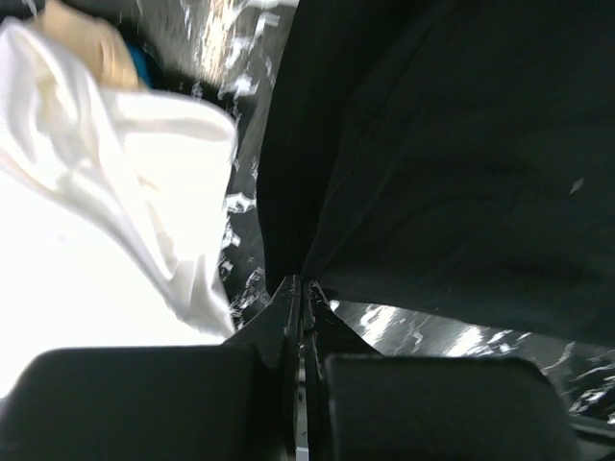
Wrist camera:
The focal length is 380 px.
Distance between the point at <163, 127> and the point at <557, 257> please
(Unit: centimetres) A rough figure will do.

29 centimetres

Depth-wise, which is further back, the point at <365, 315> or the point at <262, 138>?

the point at <365, 315>

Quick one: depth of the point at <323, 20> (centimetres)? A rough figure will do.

19 centimetres

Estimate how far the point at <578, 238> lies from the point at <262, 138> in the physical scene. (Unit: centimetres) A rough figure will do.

24 centimetres

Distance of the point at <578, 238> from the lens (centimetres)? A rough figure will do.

28 centimetres

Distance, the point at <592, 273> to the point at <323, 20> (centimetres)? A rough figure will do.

28 centimetres

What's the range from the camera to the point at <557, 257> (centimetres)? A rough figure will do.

29 centimetres

